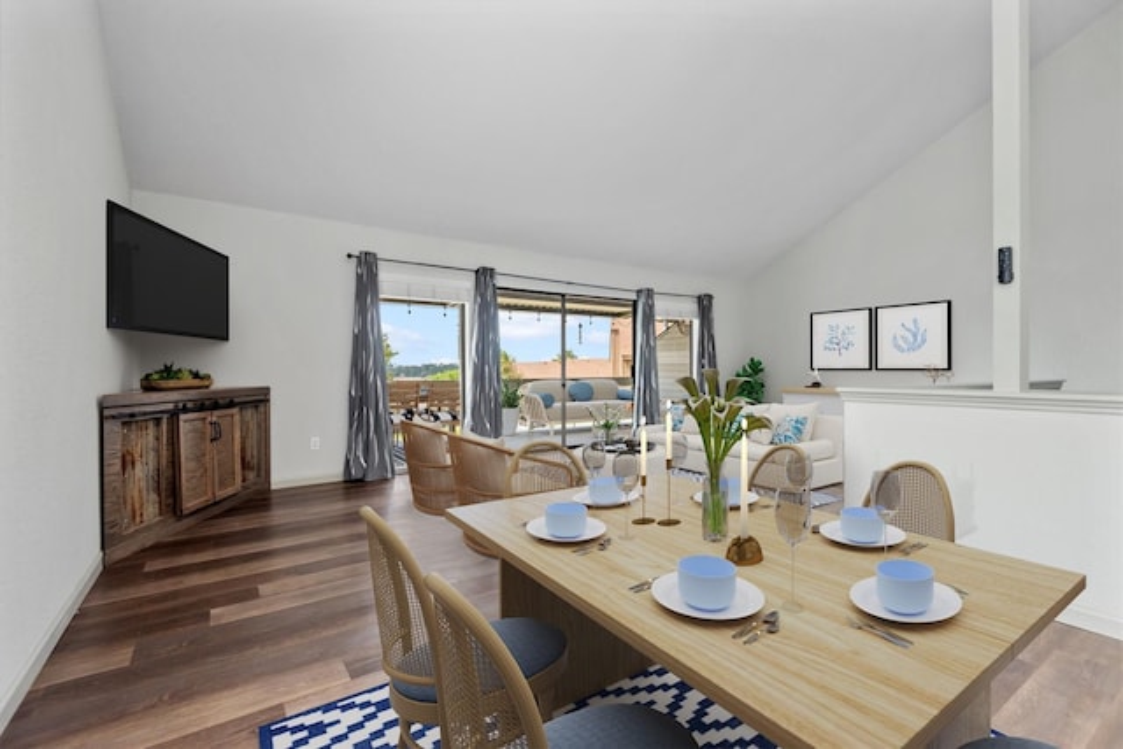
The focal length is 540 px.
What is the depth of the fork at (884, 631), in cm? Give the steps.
Edge pixels: (849, 619), (912, 645)
Real span ≈ 11.9 cm
Span in pixels = √((912 - 849)² + (645 - 619)²) = 68 px
Depth = focal length · real span / span in pixels = 540 · 11.9 / 68 = 94.5 cm
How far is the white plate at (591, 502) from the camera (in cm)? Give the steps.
Edge pixels: (572, 497), (640, 496)
Real span ≈ 22.1 cm
Span in pixels = √((640 - 572)² + (497 - 496)²) = 68 px
Depth = focal length · real span / span in pixels = 540 · 22.1 / 68 = 175.5 cm
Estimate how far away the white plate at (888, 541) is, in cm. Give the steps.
Edge pixels: (818, 531), (907, 540)
Real span ≈ 22.8 cm
Span in pixels = √((907 - 818)² + (540 - 531)²) = 89 px
Depth = focal length · real span / span in pixels = 540 · 22.8 / 89 = 138.3 cm
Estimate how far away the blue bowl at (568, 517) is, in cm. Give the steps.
Edge pixels: (545, 519), (587, 519)
Real span ≈ 11.3 cm
Span in pixels = 587 - 545 = 42 px
Depth = focal length · real span / span in pixels = 540 · 11.3 / 42 = 145.3 cm
